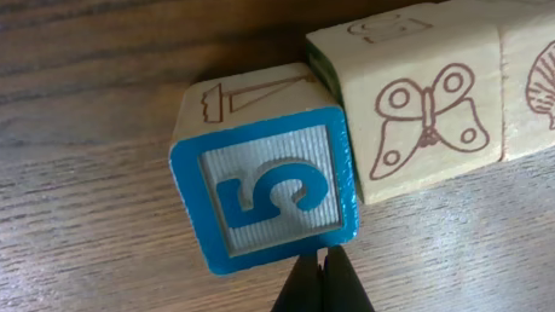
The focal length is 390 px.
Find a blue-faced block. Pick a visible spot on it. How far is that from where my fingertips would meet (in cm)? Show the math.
Where the fingertips would meet: at (322, 265), depth ≈ 9.5 cm
Blue-faced block: at (259, 154), depth ≈ 6.6 cm
Forward = object depth - fingertip depth = 6.6 - 9.5 = -2.9 cm
Right of the fingertips ≈ -1.0 cm
Down from the fingertips ≈ -2.9 cm
Distance = sqrt(forward^2 + right^2 + down^2) = sqrt((-2.9)^2 + (-1.0)^2 + (-2.9)^2) = 4.2 cm
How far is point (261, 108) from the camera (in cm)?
6.9
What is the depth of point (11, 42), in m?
0.079
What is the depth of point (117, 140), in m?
0.091
